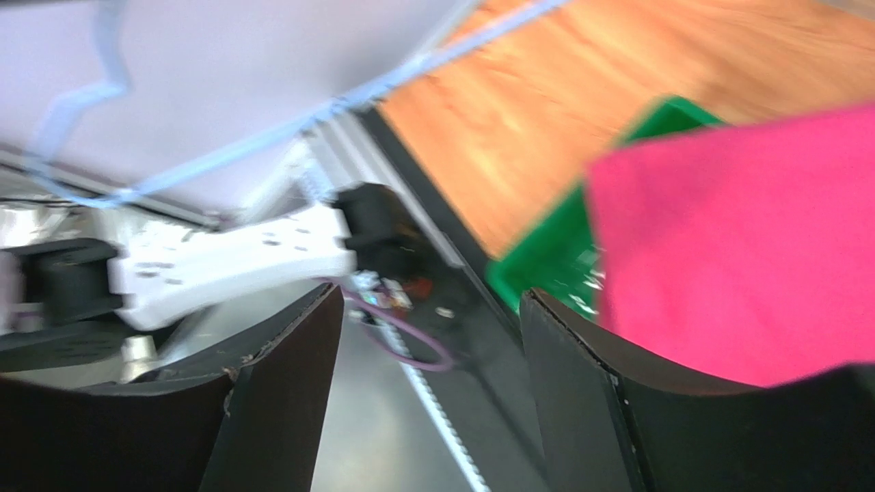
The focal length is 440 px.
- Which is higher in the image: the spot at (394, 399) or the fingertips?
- In the image, the fingertips appear higher than the spot at (394, 399).
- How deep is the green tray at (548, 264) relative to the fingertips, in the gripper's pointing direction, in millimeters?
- I'd say 208 millimeters.
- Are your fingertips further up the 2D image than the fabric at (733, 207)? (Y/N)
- N.
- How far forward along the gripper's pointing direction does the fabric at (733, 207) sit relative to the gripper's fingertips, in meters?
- About 0.159 meters.
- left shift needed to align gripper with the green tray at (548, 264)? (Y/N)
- N
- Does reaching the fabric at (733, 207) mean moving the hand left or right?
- Confirmed: right.
